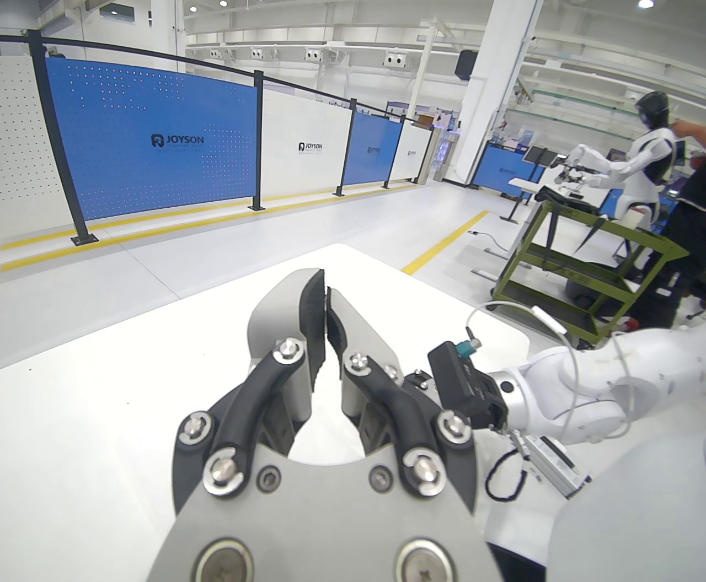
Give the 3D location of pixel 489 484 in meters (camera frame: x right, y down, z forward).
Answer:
(0.213, 0.261, 0.344)

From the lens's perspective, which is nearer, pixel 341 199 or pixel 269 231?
pixel 269 231

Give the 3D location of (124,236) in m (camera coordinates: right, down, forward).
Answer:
(-1.422, -0.395, 1.728)

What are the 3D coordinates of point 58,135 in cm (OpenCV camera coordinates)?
(-151.8, -87.8, 130.1)

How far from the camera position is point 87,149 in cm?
144.0

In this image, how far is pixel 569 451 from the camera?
41.15 inches

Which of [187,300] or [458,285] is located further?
[458,285]

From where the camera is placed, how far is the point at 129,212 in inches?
70.47

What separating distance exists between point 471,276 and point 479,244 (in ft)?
3.187

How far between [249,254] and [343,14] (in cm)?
686.4

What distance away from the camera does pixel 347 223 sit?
2766 mm

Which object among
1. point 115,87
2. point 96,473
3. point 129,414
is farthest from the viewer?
point 115,87

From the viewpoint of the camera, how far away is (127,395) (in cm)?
34.2

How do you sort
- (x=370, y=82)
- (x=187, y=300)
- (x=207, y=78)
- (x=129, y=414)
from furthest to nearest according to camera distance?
(x=370, y=82), (x=207, y=78), (x=187, y=300), (x=129, y=414)

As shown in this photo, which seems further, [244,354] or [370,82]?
[370,82]

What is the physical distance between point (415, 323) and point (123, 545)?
56.4 cm

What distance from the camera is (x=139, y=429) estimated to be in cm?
31.1

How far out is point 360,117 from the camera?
326.0 centimetres

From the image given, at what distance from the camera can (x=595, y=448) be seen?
109.4 centimetres

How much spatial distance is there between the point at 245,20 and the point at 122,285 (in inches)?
305.21

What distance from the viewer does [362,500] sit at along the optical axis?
0.189 ft

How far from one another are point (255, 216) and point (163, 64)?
118.8 centimetres

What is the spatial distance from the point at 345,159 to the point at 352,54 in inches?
168.03
